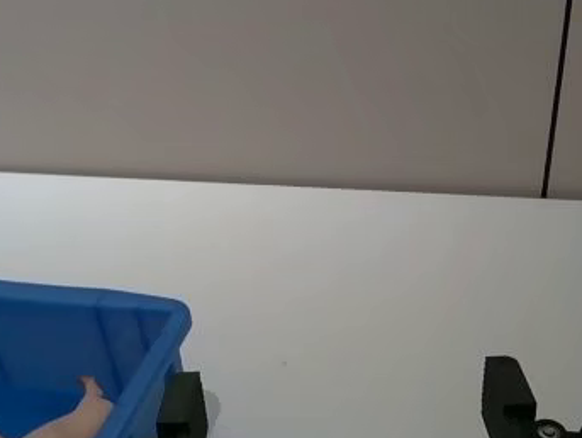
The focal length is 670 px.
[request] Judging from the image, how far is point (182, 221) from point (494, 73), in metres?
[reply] Around 0.273 metres
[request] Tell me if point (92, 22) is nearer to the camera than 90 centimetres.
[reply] Yes
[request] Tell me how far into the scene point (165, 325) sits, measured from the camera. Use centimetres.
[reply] Around 33.3 centimetres
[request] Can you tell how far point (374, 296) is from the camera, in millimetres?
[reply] Around 452 millimetres
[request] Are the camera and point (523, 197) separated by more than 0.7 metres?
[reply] No
